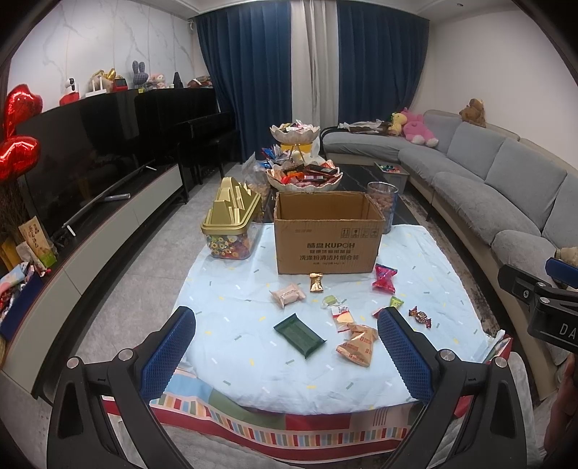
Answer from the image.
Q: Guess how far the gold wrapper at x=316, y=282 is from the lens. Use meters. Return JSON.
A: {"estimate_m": 0.499}
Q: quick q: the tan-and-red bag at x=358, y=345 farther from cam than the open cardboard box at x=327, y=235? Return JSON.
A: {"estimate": false}
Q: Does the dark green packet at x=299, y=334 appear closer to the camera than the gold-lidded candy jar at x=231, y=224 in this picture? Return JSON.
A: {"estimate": true}
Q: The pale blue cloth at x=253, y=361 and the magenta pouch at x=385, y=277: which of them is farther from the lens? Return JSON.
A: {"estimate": "magenta pouch"}
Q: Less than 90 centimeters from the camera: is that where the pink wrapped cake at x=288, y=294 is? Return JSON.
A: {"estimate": true}
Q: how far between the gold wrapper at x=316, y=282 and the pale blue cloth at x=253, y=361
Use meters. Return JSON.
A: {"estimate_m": 0.227}
